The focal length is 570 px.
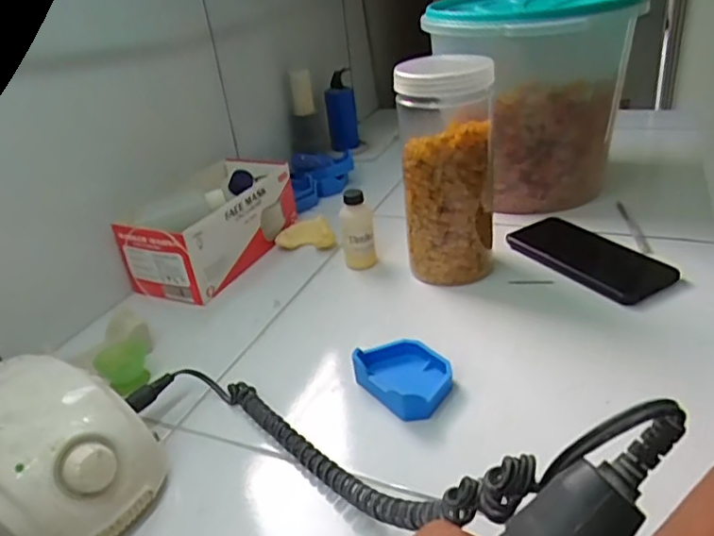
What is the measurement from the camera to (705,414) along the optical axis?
490 millimetres

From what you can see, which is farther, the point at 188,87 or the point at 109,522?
the point at 188,87

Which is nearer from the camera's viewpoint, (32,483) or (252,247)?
(32,483)

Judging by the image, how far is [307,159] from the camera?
0.83 meters

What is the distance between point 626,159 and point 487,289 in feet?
1.33

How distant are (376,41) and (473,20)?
55.3cm

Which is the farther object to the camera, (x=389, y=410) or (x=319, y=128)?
(x=319, y=128)

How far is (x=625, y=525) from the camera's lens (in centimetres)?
17.2

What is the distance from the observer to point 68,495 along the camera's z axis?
1.137 feet

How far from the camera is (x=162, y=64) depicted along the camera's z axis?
2.875ft

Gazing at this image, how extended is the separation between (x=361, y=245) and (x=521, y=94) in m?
0.24

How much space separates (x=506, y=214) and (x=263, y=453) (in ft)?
1.41

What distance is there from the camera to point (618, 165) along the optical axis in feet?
2.75

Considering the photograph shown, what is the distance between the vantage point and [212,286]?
603 mm

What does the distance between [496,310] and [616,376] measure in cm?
11.7

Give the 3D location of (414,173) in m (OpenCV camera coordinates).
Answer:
(0.054, -0.090, 0.541)

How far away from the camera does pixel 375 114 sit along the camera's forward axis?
4.025ft

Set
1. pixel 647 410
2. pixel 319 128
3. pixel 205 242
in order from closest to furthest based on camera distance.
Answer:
1. pixel 647 410
2. pixel 205 242
3. pixel 319 128

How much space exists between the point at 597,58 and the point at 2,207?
105.3 centimetres

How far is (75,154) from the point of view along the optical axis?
102.8cm

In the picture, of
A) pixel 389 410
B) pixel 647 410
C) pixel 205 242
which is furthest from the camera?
pixel 205 242

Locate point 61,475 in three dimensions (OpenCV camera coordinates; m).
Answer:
(-0.178, 0.125, 0.347)

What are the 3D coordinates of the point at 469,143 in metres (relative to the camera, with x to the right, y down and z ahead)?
(0.102, -0.112, 0.519)
